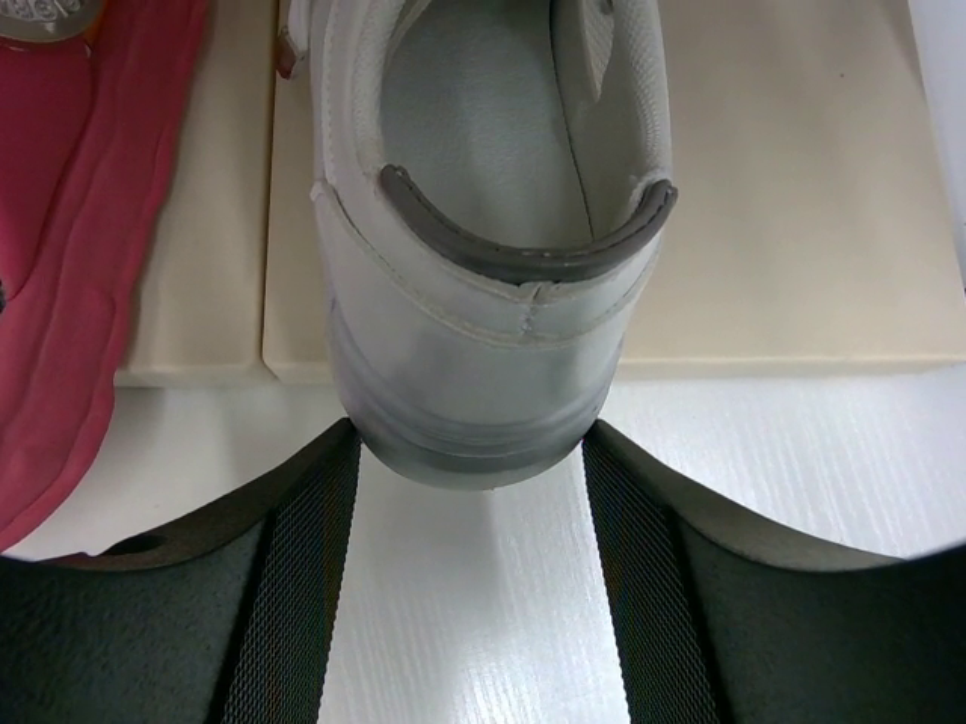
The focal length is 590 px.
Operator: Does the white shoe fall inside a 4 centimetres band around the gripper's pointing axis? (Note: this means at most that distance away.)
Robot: Yes
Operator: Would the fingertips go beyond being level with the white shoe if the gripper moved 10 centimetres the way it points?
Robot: Yes
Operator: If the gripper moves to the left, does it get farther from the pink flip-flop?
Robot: No
